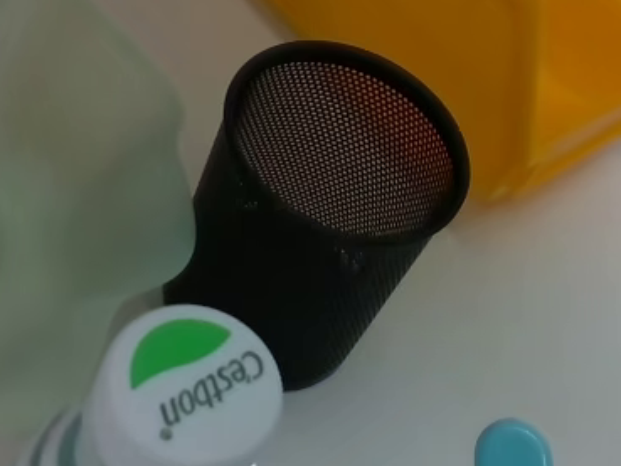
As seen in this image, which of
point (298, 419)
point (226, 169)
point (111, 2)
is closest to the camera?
point (226, 169)

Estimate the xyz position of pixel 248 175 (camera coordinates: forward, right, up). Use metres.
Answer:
(0.308, -0.019, 0.017)

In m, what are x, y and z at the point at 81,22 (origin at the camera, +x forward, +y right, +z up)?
(0.394, -0.087, 0.080)

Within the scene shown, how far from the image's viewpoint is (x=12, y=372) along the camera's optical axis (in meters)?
0.35

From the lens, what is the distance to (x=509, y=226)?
47.7 cm

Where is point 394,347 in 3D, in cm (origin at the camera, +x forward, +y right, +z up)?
(41.5, 3.4, -4.7)

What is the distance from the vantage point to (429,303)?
435mm

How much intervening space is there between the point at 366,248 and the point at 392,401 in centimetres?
11.0

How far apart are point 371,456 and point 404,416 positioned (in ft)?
0.08

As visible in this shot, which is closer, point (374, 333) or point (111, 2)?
point (374, 333)

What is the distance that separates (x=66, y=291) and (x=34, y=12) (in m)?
0.11

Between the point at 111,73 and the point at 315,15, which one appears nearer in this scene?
the point at 111,73

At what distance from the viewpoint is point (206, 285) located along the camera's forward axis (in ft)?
1.17

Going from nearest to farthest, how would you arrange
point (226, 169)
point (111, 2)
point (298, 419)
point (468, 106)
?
point (226, 169) < point (298, 419) < point (468, 106) < point (111, 2)

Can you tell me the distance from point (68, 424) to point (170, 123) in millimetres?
196

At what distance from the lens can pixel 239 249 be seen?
1.087 ft

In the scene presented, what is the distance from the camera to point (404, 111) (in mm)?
358

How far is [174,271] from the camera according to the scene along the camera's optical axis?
33.9 cm

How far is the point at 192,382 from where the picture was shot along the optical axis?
0.571 ft

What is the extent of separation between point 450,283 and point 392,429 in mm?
80

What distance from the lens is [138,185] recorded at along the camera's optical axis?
371mm

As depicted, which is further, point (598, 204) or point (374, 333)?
point (598, 204)

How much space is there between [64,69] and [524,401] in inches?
8.90
